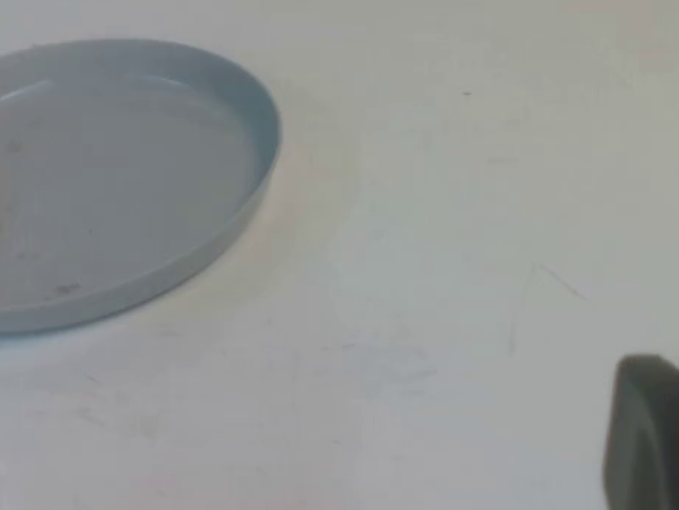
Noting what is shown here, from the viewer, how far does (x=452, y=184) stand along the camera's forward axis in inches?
15.32

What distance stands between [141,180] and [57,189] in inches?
1.44

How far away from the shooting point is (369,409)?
30.0cm

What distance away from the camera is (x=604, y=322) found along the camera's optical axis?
32.8cm

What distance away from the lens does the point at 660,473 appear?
9.5 centimetres

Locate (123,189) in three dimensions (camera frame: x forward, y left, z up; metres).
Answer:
(0.389, 0.094, 0.029)

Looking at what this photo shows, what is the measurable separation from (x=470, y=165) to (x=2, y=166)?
0.692ft

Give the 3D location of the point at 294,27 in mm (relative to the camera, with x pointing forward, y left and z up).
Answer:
(496, 25, 127)

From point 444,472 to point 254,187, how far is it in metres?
0.16

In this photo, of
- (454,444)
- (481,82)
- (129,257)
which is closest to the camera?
(454,444)

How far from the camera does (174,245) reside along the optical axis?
0.36m

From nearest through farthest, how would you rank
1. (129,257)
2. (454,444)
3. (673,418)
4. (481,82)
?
(673,418)
(454,444)
(129,257)
(481,82)

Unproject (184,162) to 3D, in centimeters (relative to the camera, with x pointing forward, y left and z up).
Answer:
(40.1, 7.0, 4.2)

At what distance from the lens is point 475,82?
1.479 feet

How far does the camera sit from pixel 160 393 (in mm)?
306

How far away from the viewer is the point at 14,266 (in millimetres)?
354

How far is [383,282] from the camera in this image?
34.5 cm

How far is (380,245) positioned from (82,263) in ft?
0.39

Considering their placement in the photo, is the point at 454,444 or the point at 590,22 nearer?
the point at 454,444

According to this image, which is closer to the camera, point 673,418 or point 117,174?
point 673,418

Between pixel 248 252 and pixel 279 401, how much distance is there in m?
0.08

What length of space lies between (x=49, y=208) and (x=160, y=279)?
0.08 metres
